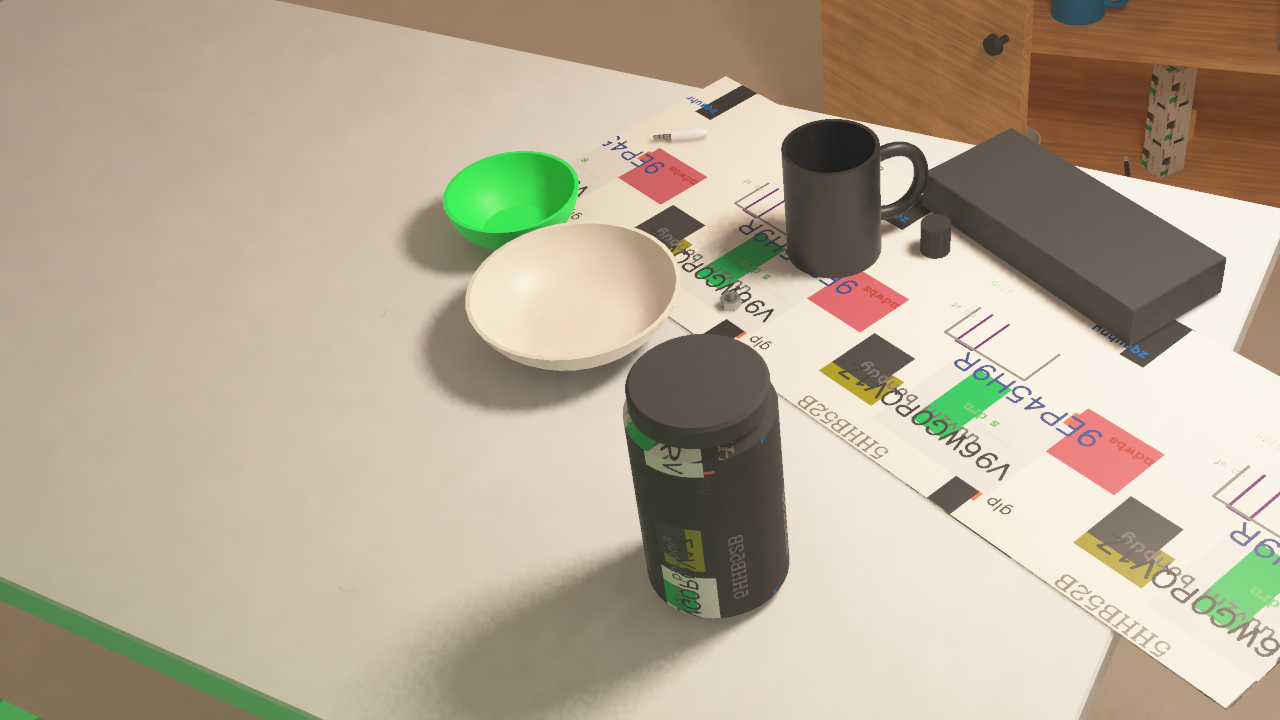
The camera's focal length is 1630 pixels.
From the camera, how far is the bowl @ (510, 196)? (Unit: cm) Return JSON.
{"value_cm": 121.9}
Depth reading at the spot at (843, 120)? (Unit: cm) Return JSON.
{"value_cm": 110.8}
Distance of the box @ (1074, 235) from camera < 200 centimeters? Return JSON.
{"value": true}
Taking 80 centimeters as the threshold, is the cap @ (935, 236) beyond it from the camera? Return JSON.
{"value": true}
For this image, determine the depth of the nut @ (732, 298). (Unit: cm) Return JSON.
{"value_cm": 111.3}
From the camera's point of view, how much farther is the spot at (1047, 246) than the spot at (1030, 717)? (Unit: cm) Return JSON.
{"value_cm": 23.0}
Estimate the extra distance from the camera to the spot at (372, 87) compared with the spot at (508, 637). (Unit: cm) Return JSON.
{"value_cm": 45.5}
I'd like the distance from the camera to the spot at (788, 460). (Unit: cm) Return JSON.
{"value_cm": 99.9}
